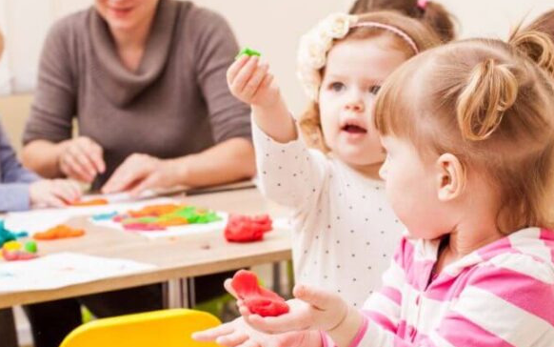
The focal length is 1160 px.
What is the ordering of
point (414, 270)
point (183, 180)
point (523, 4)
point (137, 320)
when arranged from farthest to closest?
point (523, 4), point (183, 180), point (137, 320), point (414, 270)

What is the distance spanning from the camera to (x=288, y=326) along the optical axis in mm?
1116

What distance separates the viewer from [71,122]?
3.25 metres

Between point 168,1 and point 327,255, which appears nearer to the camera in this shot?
point 327,255

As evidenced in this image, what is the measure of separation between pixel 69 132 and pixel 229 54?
0.51 metres

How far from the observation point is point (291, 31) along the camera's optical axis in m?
4.34

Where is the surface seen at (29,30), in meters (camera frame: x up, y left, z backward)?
(0.45, 0.78, -3.74)

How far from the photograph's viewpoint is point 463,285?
4.18 feet

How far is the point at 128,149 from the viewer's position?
124 inches

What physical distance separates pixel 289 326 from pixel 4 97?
276cm

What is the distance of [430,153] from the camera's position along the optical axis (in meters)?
1.27

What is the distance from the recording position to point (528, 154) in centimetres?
126

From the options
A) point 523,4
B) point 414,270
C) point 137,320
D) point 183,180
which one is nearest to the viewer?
point 414,270

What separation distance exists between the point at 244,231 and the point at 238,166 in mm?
676

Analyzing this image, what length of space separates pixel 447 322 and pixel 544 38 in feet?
1.35

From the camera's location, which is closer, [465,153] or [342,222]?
[465,153]

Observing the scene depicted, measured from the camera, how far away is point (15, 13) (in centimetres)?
371

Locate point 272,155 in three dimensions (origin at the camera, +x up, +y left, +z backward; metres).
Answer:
(0.03, 0.01, -1.76)

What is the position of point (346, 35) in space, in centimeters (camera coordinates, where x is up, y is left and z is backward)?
(22, -11, -188)

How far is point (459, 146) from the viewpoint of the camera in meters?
1.25

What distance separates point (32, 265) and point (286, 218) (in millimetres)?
610

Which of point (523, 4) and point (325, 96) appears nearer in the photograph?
point (325, 96)

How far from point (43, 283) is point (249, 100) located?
1.81 feet
